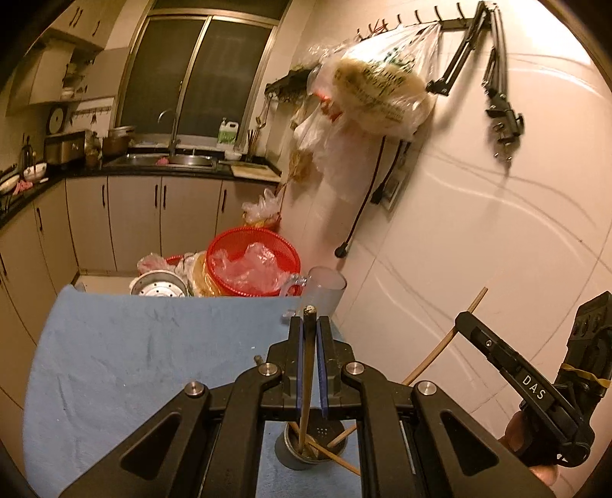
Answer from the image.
So how much further back is the spot at 429,107 than the spot at 262,387, then?
[a] 65 cm
[b] 15 cm
[c] 31 cm
[c] 31 cm

Which lies at a shorter distance from the camera: the spot at 141,125 or the spot at 410,270?
[a] the spot at 410,270
[b] the spot at 141,125
[a] the spot at 410,270

Given the spot at 466,407 and the spot at 227,212, return the one farther from the camera.
[a] the spot at 227,212
[b] the spot at 466,407
[a] the spot at 227,212

